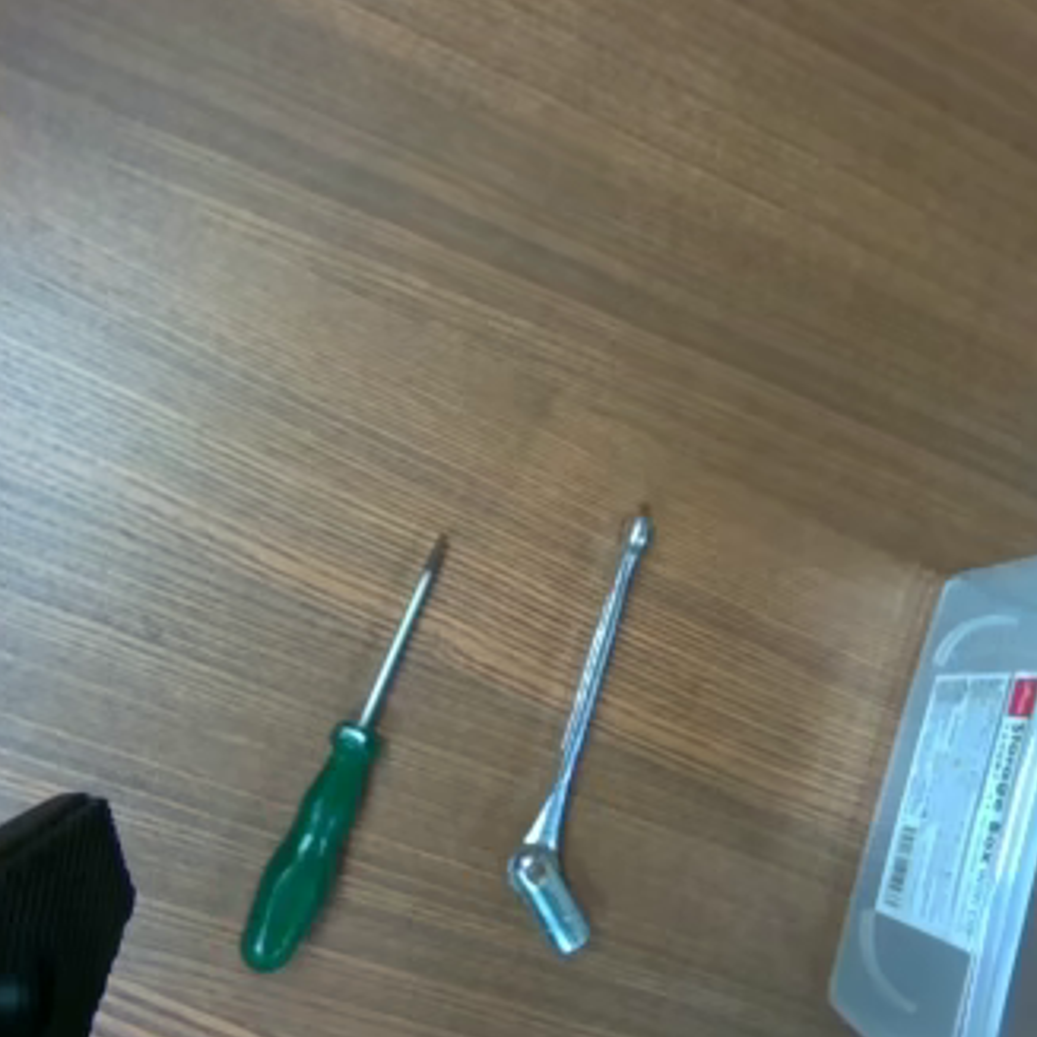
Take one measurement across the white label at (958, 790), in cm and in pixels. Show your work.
True size ≈ 7.8 cm
Edge pixels: (926, 929), (985, 676)
Size in the image = √((985 - 926)² + (929 - 676)²) = 260 px
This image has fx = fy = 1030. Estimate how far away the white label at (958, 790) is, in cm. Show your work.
Depth = focal length × true size / size in the image = 1030 × 7.8 / 260 = 30.9 cm
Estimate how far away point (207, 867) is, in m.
0.31
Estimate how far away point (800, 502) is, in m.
0.38
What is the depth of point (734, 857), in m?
0.35
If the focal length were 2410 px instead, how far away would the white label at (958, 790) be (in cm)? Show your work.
Depth = focal length × true size / size in the image = 2410 × 7.8 / 260 = 72.3 cm
